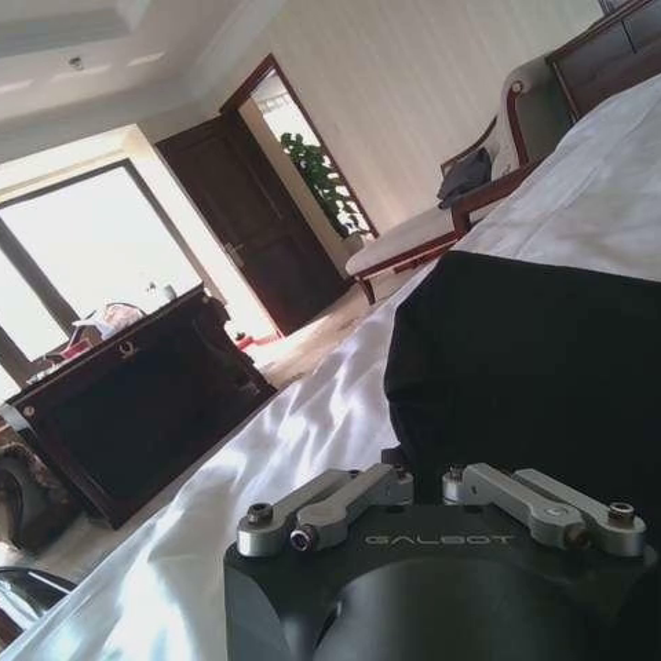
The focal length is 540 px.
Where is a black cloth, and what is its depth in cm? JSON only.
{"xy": [473, 171], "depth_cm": 331.1}
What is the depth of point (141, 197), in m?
4.836
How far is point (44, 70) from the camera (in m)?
3.385
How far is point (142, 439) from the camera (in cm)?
279.2
